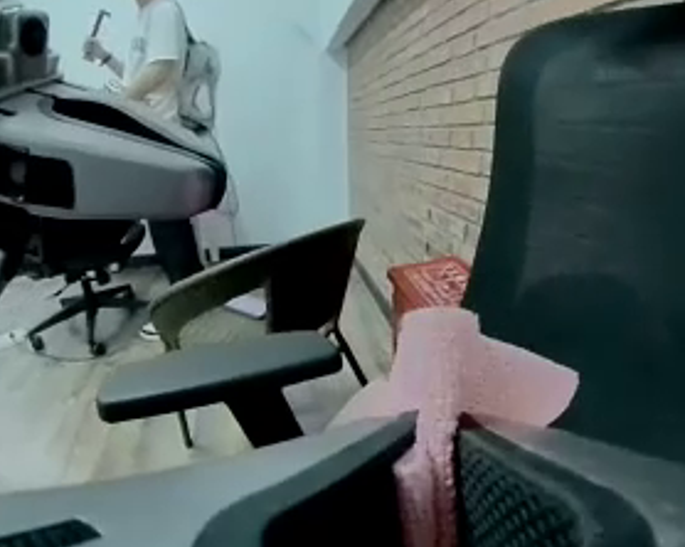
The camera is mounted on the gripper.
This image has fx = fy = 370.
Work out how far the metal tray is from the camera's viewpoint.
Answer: Not in the image.
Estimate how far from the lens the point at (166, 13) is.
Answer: 149 centimeters.
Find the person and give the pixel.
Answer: (154, 38)
